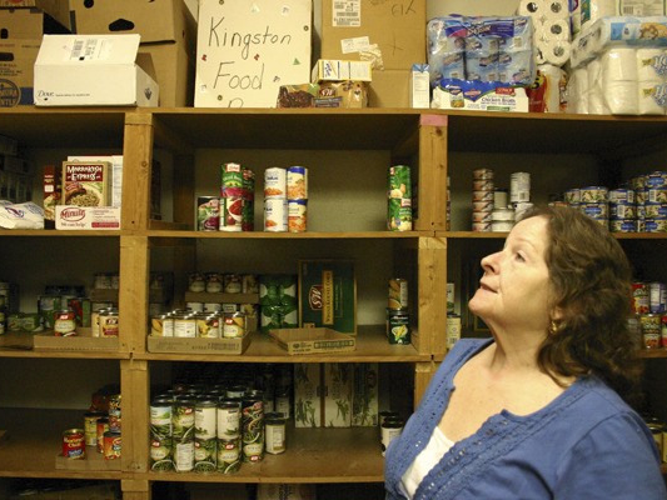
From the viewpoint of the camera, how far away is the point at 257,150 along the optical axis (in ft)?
8.79

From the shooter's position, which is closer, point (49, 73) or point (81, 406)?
point (49, 73)

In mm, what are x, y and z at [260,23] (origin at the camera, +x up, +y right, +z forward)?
(896, -286, 2273)

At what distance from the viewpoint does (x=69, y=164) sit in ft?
6.89

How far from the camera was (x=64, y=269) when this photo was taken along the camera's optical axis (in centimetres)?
270

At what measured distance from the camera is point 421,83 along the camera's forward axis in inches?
83.4

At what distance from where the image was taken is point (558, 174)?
8.81 ft

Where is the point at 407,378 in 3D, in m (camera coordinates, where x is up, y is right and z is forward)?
(-0.54, 0.31, 2.44)

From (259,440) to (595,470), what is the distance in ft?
4.44

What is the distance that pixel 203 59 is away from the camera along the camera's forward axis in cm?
226

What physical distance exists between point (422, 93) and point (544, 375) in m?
1.23

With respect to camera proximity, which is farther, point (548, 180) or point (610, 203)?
point (548, 180)

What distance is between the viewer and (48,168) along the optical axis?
7.21 feet

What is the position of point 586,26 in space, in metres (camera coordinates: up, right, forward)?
(0.87, 0.98, 2.23)

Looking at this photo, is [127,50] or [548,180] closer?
[127,50]

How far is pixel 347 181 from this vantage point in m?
2.67

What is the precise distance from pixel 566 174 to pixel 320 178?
115 centimetres

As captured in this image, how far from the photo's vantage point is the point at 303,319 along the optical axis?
2433 millimetres

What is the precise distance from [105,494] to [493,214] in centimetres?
187

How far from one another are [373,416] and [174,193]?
1335 mm

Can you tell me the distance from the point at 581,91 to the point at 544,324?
1.31 meters
